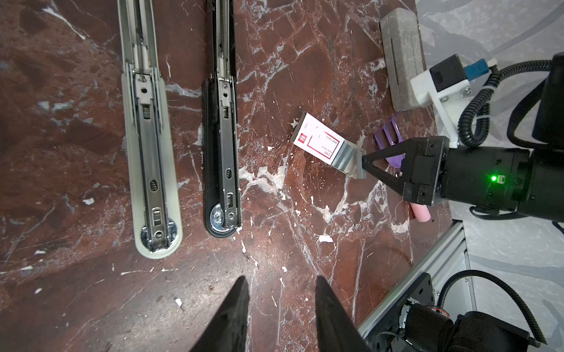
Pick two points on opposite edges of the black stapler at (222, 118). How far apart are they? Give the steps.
Actual size ≈ 3.6 cm
Endpoints: (202, 119), (236, 118)
Size in pixels = √((236 − 202)² + (119 − 118)²) = 34 px
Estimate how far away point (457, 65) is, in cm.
20.9
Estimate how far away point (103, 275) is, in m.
0.163
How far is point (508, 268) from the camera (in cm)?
47.6
